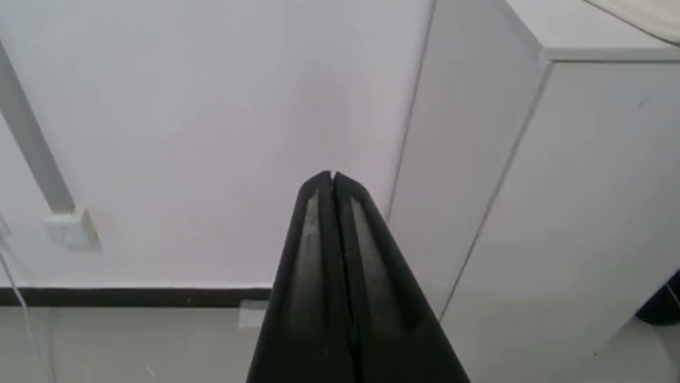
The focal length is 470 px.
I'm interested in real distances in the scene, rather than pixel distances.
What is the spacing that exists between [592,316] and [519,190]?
1.084 ft

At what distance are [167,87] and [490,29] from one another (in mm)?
474

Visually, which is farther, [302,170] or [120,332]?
[120,332]

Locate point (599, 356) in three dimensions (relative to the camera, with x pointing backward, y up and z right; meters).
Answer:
(-0.981, -0.334, 0.519)

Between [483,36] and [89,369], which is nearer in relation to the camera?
[483,36]

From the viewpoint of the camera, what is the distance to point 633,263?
59.4cm

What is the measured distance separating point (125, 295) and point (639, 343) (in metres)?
1.14

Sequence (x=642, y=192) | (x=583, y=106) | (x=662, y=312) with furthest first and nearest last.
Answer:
1. (x=662, y=312)
2. (x=642, y=192)
3. (x=583, y=106)

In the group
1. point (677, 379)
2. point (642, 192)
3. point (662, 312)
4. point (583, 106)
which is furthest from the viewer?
point (677, 379)

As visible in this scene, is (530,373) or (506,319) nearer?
(506,319)

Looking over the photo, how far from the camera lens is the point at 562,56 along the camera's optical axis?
0.39 m

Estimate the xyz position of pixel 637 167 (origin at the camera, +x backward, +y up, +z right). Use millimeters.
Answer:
(-468, 22, 278)

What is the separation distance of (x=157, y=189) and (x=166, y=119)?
6.55 inches

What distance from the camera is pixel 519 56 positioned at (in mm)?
430

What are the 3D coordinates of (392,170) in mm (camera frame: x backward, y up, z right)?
(-874, 37, 92)

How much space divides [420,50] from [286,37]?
0.20 meters

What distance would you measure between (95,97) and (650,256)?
79.8 cm

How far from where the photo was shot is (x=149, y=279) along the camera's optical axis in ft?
3.44

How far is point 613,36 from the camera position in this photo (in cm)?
39.5

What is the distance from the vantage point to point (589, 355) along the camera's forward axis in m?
0.79

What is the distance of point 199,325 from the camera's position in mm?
1097

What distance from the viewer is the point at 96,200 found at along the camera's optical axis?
0.86 metres

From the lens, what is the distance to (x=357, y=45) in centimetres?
69.5
